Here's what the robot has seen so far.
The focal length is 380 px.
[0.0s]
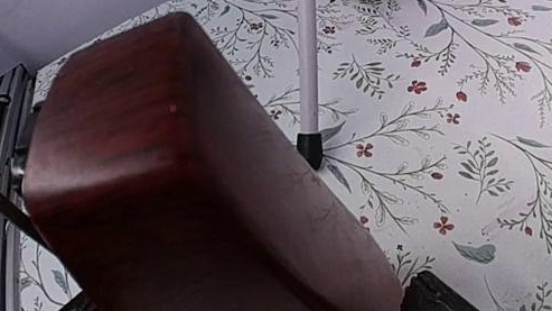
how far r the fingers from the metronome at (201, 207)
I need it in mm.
About 65 millimetres

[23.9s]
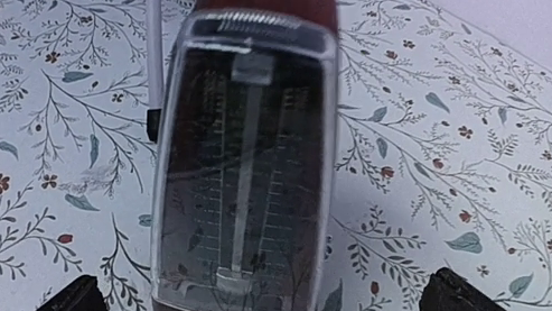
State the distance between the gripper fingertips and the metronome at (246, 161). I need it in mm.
About 38 millimetres

